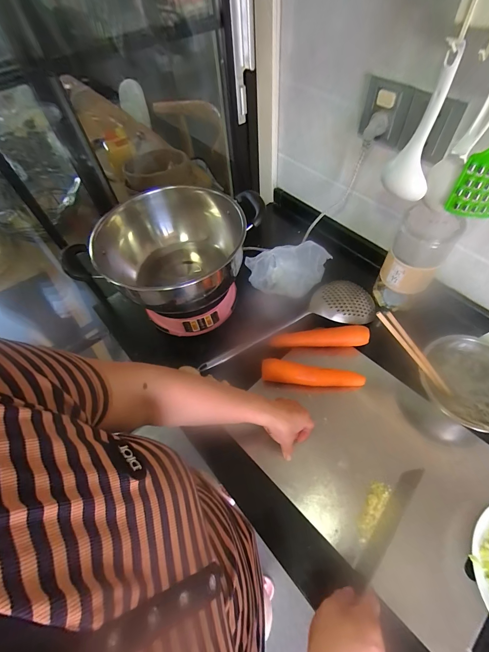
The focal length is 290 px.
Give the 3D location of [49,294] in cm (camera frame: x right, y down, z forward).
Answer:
(-73.9, -11.4, 115.0)

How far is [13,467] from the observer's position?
0.533 feet

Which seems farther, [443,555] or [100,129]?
[100,129]

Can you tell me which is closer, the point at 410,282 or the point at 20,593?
the point at 20,593

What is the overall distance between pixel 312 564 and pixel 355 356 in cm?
35.7

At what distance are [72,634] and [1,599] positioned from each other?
0.041m

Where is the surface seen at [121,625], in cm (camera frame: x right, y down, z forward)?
(-7.1, 17.3, 16.1)

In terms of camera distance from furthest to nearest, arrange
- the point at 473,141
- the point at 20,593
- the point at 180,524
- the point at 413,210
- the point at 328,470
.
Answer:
the point at 413,210 > the point at 328,470 > the point at 473,141 > the point at 180,524 > the point at 20,593

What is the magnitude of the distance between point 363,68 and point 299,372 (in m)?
0.542

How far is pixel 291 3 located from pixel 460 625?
41.56 inches

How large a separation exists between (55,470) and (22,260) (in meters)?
0.861

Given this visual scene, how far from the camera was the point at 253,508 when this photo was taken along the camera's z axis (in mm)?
457

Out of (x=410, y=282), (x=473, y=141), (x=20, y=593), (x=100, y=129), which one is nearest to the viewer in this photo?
(x=20, y=593)

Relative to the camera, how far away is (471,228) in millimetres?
510

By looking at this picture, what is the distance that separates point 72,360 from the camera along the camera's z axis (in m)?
0.268

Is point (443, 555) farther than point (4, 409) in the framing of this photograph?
Yes

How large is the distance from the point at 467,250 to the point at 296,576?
62.5 cm

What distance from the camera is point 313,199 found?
0.775 meters

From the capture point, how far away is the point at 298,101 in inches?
26.59

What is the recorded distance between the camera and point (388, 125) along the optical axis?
515 millimetres

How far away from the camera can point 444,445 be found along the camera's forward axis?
0.491 m

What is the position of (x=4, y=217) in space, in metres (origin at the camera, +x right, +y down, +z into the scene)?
(-0.742, -0.331, 0.958)

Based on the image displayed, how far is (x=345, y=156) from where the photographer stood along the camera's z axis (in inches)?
24.17
